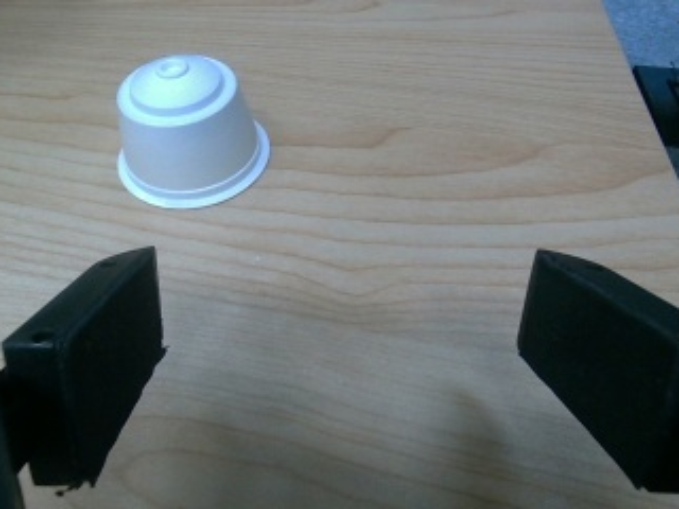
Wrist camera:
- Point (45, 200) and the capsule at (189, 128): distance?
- 0.060 m
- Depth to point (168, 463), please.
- 0.102 m
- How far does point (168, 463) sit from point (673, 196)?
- 0.171 m
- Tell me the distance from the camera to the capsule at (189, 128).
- 0.131 m
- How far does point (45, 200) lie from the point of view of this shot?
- 0.146 m
